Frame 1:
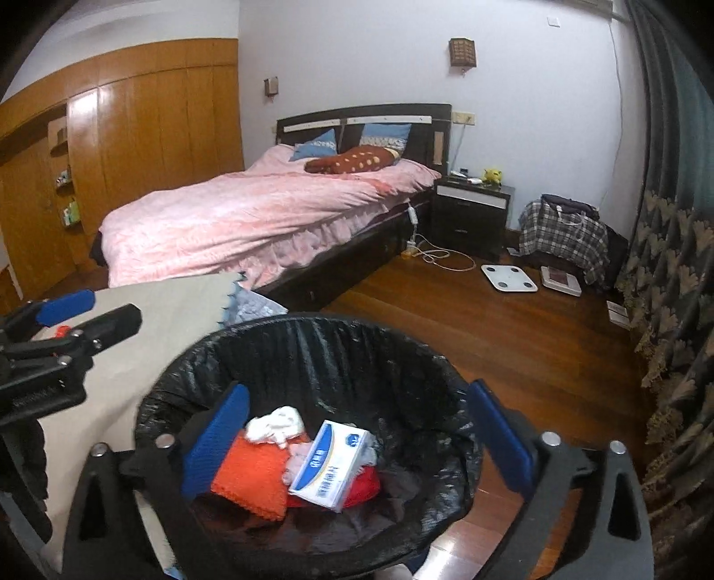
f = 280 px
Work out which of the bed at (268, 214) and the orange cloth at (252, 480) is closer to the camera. the orange cloth
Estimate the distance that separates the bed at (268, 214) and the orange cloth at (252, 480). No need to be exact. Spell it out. eighty-eight centimetres
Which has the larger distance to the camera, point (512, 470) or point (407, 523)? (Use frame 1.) point (407, 523)
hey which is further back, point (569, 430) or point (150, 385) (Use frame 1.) point (569, 430)
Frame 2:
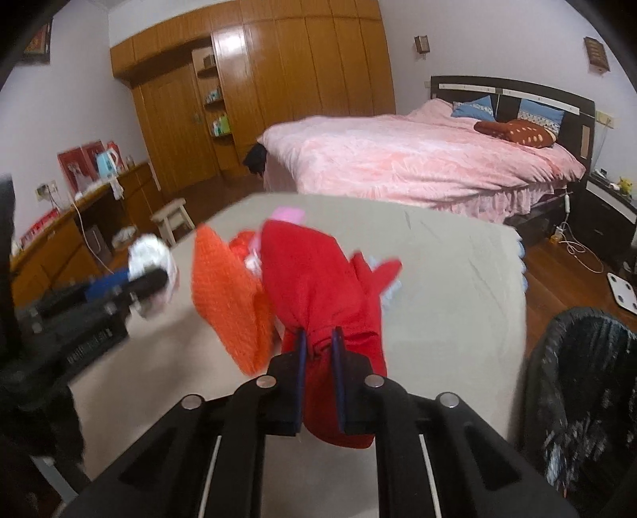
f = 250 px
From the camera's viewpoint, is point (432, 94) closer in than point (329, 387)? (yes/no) no
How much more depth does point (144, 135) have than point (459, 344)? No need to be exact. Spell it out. two hundred thirty centimetres
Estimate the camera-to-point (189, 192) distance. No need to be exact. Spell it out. two hundred ninety-seven centimetres
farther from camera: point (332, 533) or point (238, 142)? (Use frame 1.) point (238, 142)
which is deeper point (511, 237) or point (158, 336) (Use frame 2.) point (511, 237)
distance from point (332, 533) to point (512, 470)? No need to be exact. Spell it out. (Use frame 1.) twenty-one centimetres
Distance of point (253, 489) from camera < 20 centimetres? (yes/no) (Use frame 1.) no
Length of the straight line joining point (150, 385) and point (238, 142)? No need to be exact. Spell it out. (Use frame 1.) three hundred ninety-three centimetres
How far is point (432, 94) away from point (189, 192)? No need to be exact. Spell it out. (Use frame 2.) three hundred forty-three centimetres
